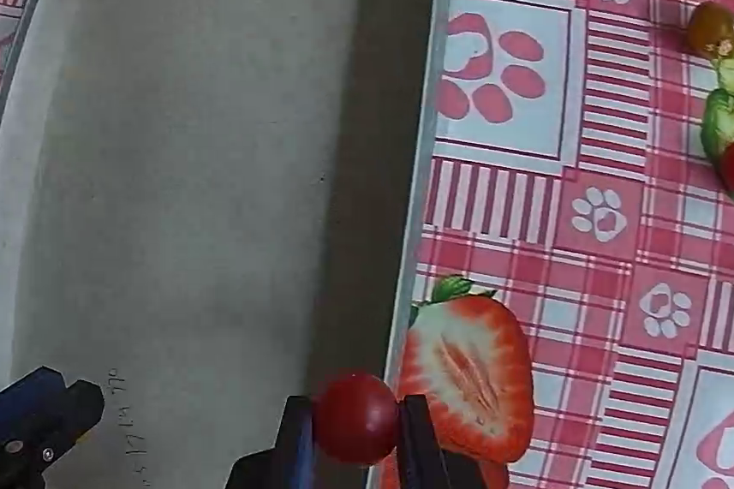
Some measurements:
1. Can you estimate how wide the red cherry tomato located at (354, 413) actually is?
0.7 inches
